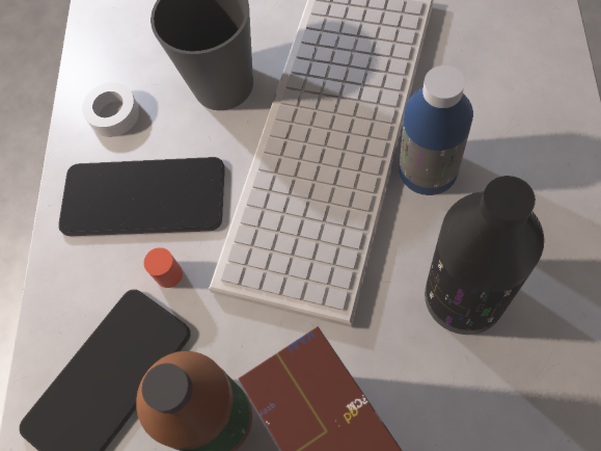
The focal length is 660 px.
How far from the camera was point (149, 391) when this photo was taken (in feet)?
1.359

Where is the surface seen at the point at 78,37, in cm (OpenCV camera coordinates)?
(-24.7, -20.9, 72.8)

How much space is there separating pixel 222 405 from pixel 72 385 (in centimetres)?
18.4

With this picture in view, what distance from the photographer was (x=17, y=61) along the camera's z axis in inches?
71.38

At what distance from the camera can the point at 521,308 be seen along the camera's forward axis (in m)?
0.561

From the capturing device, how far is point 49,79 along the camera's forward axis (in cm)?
177.7

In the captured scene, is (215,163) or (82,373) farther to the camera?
(215,163)

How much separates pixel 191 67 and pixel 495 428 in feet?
1.319

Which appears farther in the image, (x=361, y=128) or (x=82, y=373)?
(x=361, y=128)

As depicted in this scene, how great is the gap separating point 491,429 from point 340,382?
0.639 feet

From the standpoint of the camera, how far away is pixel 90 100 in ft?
2.191

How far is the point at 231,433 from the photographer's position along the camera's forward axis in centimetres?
48.8

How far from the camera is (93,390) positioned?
55.8cm

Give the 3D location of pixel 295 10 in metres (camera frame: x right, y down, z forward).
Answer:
(-0.006, -0.233, 0.714)

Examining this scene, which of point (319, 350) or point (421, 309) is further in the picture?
point (421, 309)

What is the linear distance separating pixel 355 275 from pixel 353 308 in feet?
0.095

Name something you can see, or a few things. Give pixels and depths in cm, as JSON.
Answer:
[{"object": "bottle", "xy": [193, 406], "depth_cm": 42.9}, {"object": "phone", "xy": [102, 383], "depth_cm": 55.9}, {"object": "keyboard", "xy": [325, 155], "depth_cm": 61.9}]

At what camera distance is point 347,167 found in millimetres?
612
